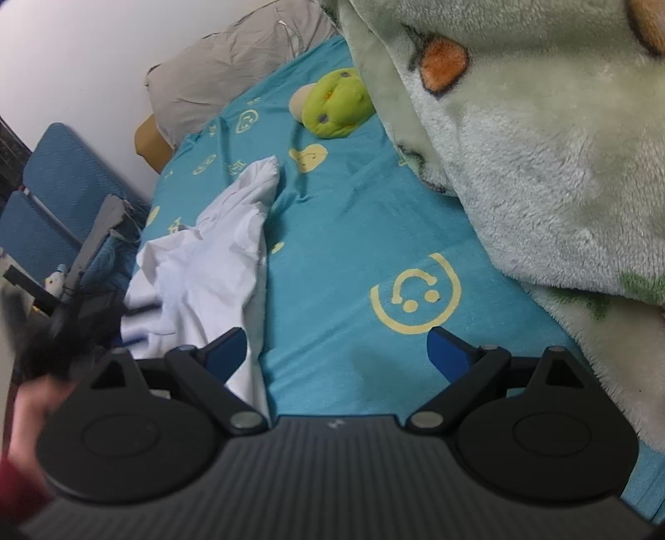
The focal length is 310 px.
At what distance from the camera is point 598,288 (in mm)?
120

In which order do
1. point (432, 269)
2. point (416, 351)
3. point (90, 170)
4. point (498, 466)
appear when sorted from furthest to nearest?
point (90, 170), point (432, 269), point (416, 351), point (498, 466)

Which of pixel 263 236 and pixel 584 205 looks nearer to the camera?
pixel 584 205

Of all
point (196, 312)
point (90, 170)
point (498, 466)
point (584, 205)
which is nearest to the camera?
point (498, 466)

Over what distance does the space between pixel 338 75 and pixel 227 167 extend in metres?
0.319

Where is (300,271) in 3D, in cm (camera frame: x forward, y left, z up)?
(33.7, 4.1, -1.2)

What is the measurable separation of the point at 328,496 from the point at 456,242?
271 mm

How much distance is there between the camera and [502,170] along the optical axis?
0.153 m

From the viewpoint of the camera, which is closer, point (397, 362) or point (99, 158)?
point (397, 362)

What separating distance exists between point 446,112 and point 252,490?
0.695ft

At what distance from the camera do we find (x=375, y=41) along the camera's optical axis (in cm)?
24.9

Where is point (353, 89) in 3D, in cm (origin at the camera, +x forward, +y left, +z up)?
(44.2, -2.4, 27.4)

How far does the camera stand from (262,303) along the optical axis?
317mm

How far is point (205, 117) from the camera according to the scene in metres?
0.919

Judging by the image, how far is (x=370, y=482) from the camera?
0.132ft

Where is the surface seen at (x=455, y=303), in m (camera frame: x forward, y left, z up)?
(0.241, -0.097, -0.036)

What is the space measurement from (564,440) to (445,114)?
19.3 cm

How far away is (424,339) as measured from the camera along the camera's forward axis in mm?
235

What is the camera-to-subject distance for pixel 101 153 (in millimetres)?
1042

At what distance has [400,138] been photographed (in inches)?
11.10

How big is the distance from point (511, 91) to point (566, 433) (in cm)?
15.0

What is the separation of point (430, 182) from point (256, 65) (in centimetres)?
87.8

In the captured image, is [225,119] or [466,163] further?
[225,119]
